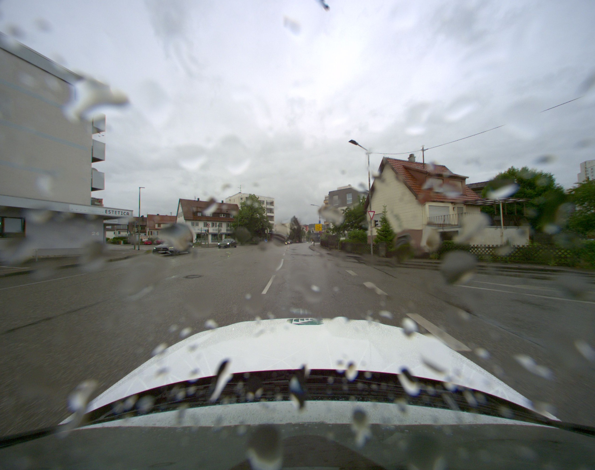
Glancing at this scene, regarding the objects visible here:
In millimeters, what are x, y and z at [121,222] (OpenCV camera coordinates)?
(-22148, -1382, 27301)

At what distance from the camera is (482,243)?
50.4 feet

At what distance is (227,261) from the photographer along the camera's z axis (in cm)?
1427

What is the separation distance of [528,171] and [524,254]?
18.4m

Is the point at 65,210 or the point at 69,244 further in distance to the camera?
the point at 69,244

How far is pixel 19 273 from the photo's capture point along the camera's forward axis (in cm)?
982

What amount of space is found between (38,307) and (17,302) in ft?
3.38

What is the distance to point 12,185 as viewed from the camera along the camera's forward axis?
50.5 ft

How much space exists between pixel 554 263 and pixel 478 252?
11.1ft

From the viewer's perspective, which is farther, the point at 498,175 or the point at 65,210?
the point at 498,175

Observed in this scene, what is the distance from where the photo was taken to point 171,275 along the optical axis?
30.0 ft

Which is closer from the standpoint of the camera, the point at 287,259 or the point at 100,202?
the point at 287,259

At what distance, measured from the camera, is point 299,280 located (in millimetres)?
7975

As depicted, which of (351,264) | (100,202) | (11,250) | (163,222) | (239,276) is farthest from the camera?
(163,222)

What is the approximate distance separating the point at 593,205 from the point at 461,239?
10145mm

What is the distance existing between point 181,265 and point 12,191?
14.6 metres

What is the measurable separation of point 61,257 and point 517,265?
2808cm

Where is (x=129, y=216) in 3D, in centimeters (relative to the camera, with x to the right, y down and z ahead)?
(-1647, -162, 2127)

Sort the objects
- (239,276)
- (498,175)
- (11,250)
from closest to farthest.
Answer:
1. (239,276)
2. (11,250)
3. (498,175)

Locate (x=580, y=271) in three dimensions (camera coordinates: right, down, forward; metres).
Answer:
(10.92, 1.47, 8.72)

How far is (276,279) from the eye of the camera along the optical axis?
26.3 ft

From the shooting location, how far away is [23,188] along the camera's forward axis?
52.3 ft

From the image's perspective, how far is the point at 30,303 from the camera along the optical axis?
5.35m
